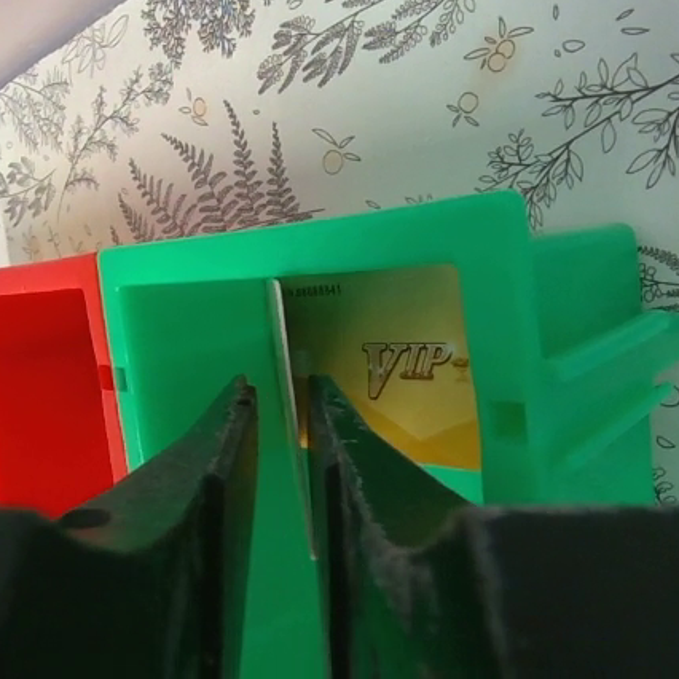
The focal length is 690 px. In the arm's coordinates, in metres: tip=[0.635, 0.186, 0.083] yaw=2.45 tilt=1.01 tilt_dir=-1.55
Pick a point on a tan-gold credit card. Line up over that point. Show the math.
Tan-gold credit card: pixel (375, 321)
Spot straight below the gripper: (430, 346)
Gap right in the picture ≈ -0.019 m
Gap up in the picture ≈ 0.004 m
Picture right, in the arm's axes = (cos(yaw), sin(yaw)) = (cos(2.45), sin(2.45)) = (-0.770, 0.638)
Picture up, in the arm's axes = (-sin(yaw), cos(yaw)) = (-0.638, -0.770)
Move = gap right * picture right + gap up * picture up = -0.019 * (-0.770, 0.638) + 0.004 * (-0.638, -0.770) = (0.012, -0.015) m
New position = tip + move = (0.635, 0.186) + (0.012, -0.015) = (0.647, 0.171) m
Length of the move = sqrt(0.012^2 + (-0.015)^2) = 0.019 m
Already lined up (within 0.02 m)? 0.019 < 0.02, so yes
